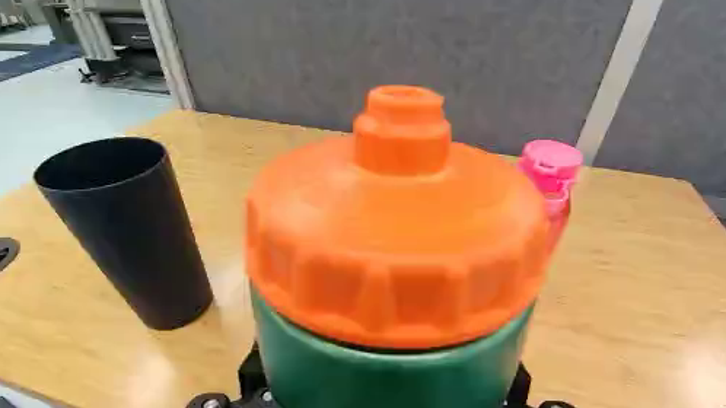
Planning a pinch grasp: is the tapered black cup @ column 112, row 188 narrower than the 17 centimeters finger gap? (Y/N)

Y.

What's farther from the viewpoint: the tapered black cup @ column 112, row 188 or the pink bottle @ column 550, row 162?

pink bottle

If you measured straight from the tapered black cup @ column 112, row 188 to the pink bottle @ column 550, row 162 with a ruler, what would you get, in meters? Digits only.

0.330

